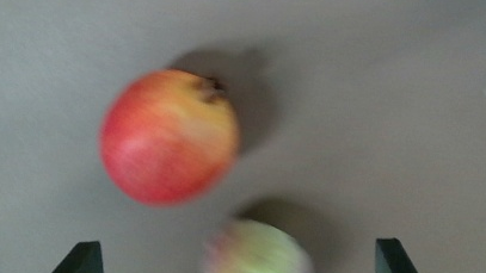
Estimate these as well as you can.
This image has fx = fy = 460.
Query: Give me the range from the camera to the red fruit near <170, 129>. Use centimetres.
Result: Around 24.9 centimetres.
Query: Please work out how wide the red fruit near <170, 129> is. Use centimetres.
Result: About 7.7 centimetres across.
